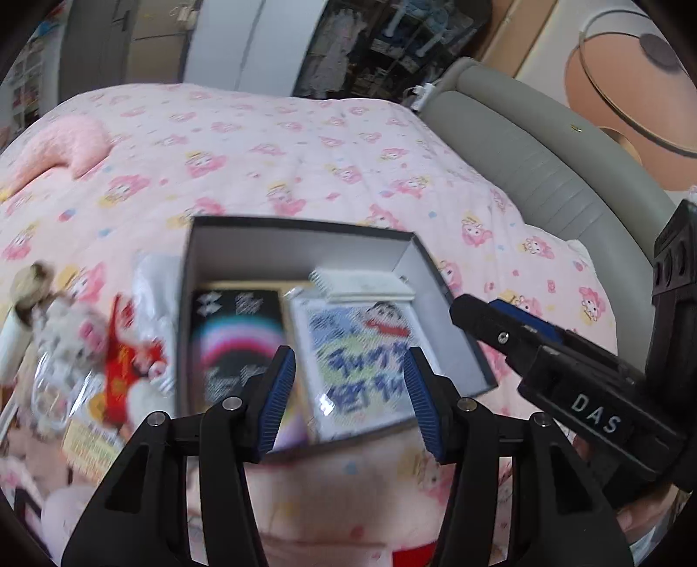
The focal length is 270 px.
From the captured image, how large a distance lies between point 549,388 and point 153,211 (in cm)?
46.3

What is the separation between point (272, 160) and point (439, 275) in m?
0.415

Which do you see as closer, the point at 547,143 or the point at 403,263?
the point at 403,263

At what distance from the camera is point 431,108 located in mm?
1029

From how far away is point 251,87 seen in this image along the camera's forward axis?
4.203 ft

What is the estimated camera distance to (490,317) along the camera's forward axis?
0.389ft

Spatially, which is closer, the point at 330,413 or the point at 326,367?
the point at 330,413

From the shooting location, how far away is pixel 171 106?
0.548 m

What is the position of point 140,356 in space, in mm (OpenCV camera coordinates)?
(-204, 71, 202)

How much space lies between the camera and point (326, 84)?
143.6 cm

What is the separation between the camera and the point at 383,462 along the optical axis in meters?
0.244

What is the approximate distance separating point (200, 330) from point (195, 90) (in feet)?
2.998

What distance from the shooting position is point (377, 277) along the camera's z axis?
37.1 centimetres

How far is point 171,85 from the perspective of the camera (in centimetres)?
59.9

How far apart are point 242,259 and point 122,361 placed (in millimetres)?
181

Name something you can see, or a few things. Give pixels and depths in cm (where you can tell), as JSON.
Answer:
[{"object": "cartoon picture pack", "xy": [361, 357], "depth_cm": 28.2}, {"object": "pink bed", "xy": [304, 153], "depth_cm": 58.0}, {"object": "plush toys", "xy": [82, 344]}, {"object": "black pack", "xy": [235, 340], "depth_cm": 24.1}, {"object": "box", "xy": [304, 248], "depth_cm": 32.0}]

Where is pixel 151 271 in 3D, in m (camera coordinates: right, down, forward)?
(-0.232, -0.016, 0.259)

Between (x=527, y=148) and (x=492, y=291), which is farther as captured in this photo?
(x=527, y=148)
